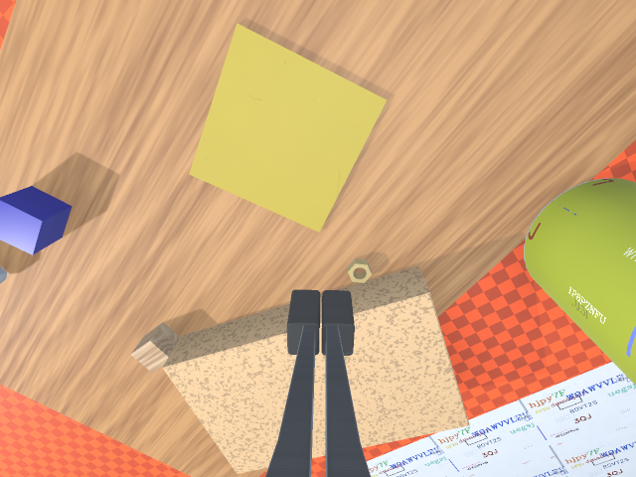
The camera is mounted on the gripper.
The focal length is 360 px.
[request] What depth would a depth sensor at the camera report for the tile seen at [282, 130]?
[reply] 19.3 cm
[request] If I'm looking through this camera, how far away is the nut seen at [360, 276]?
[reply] 22.6 cm
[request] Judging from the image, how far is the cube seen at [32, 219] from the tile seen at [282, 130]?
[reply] 14.4 cm
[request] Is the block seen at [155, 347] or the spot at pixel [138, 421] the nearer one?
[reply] the block seen at [155, 347]
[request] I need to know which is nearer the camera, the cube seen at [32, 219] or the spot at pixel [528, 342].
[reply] the cube seen at [32, 219]
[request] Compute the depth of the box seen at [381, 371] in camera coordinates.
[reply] 22.0 cm
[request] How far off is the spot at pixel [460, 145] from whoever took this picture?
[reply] 19.4 cm
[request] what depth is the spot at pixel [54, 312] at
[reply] 25.3 cm
